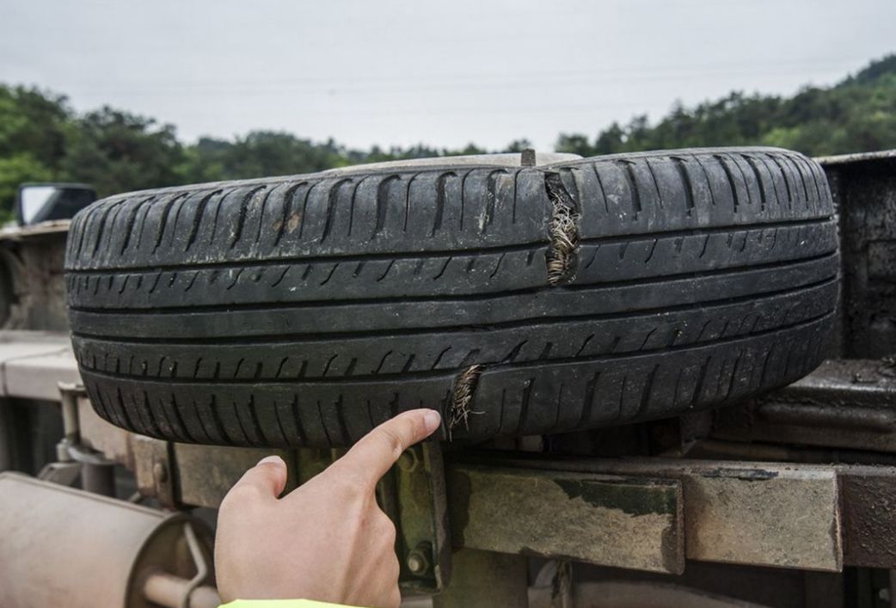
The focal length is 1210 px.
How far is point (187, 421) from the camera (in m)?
1.021
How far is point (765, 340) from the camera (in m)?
1.002
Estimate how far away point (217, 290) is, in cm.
96.4
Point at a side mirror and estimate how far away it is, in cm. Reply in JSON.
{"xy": [51, 201], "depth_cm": 265.4}
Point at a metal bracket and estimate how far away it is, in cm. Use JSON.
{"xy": [422, 518], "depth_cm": 105.1}
